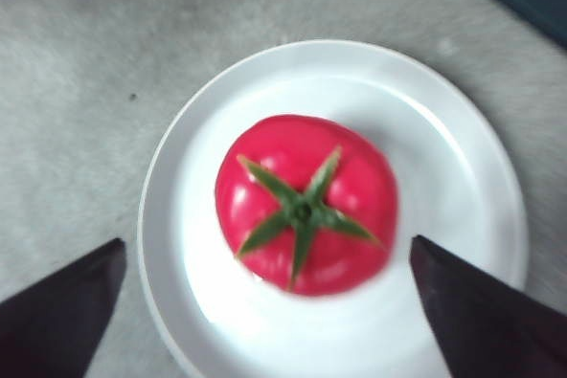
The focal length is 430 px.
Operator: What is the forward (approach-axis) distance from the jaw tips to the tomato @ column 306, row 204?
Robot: About 4.4 cm.
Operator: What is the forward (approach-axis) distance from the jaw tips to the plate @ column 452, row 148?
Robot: About 9.0 cm.
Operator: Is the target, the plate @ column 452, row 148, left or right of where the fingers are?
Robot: Right.
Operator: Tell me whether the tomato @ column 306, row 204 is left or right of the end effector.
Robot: Right.
